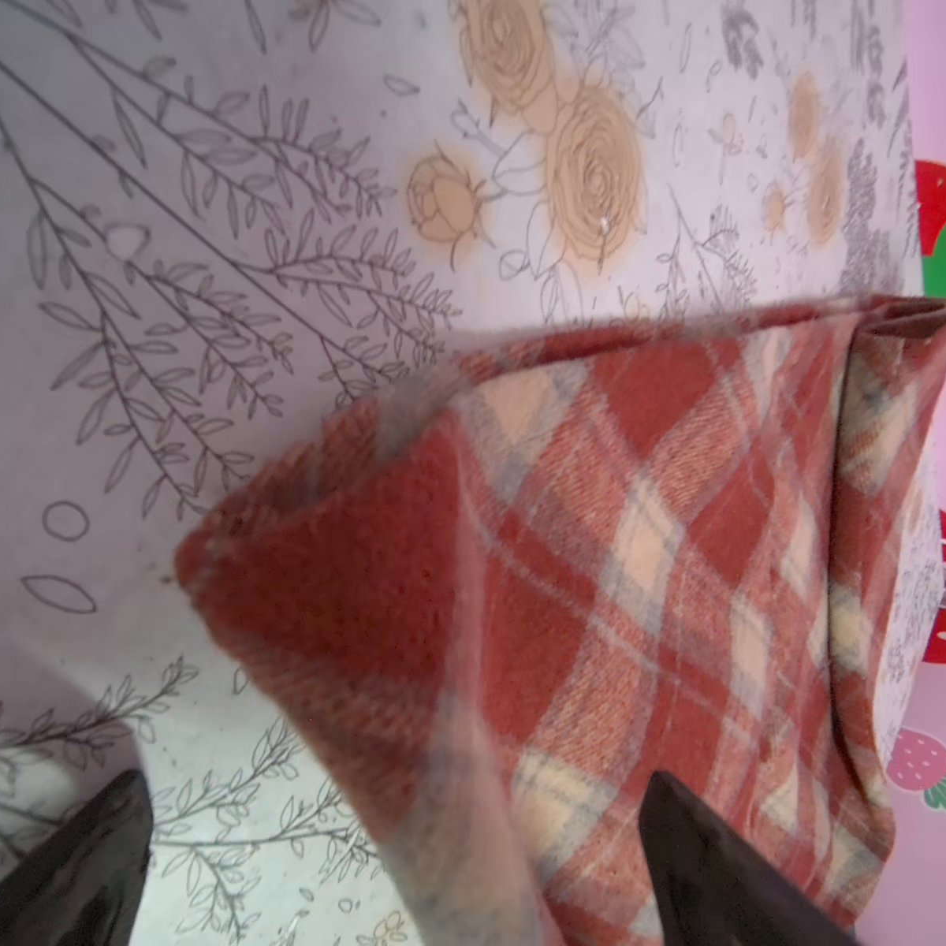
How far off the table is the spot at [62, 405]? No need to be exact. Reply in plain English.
Its height is 0cm.
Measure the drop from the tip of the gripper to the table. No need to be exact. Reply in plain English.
The tips are 3cm up.
